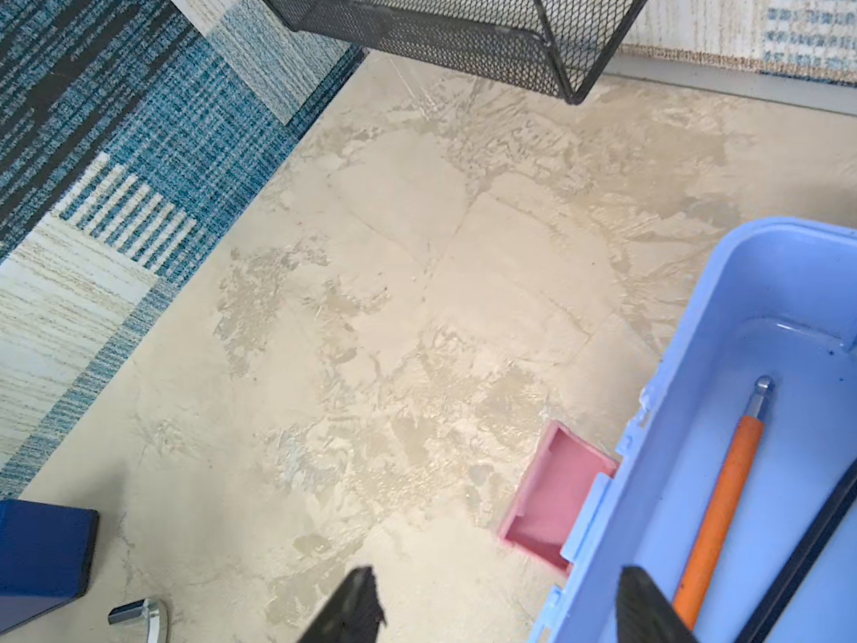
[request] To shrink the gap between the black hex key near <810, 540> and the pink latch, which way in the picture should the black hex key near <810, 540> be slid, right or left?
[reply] Left
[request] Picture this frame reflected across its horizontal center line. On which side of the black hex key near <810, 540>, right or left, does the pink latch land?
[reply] Left
